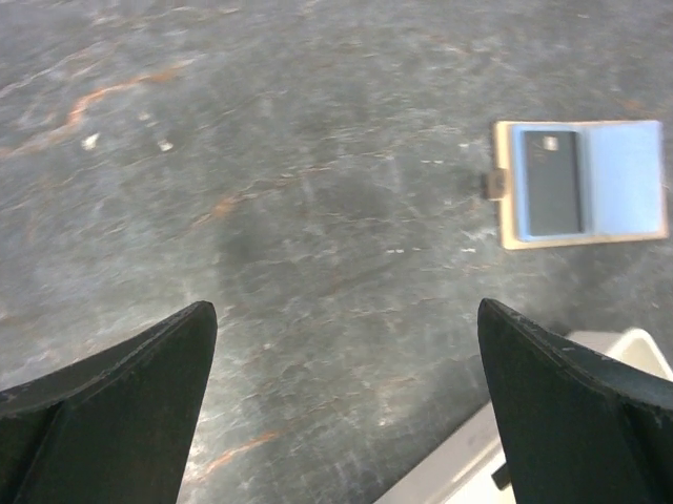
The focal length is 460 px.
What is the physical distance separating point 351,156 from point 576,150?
19.3 centimetres

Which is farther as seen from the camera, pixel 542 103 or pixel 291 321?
pixel 542 103

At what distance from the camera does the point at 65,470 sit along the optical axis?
7.1 cm

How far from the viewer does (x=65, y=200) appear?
1.003ft

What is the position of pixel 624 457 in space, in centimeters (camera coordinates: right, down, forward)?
(4.4, 3.2, 6.8)

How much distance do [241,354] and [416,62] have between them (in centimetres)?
26.0

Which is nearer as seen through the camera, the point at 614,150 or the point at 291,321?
the point at 291,321

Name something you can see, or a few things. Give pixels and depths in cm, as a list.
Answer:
- open tan wallet (624, 179): 37.7 cm

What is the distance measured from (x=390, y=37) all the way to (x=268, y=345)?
0.829ft

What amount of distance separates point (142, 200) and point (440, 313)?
23.4cm

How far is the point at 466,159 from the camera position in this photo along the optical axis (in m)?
0.362

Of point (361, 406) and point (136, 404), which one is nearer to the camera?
point (136, 404)

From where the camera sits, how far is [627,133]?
1.236 ft

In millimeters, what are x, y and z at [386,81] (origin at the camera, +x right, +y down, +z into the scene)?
(39, -132, 350)

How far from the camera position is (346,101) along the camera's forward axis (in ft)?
1.127

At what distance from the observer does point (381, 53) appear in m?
0.349

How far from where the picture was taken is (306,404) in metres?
0.335

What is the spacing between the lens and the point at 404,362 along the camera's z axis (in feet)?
1.147
